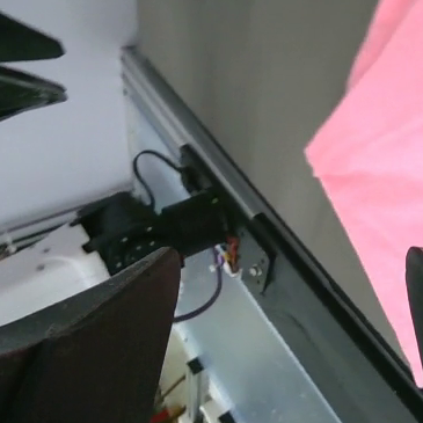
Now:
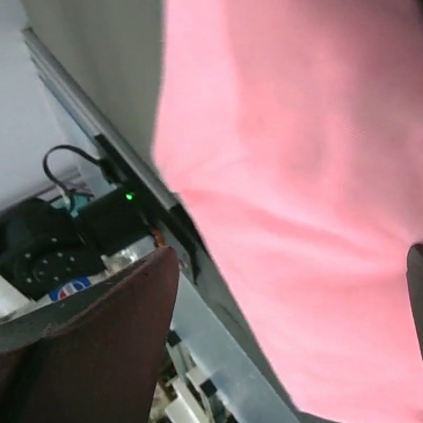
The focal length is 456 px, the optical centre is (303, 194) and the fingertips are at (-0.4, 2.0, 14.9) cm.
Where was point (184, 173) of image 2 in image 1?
[343, 155]
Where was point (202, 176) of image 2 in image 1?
[364, 156]
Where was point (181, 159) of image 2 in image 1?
[349, 139]
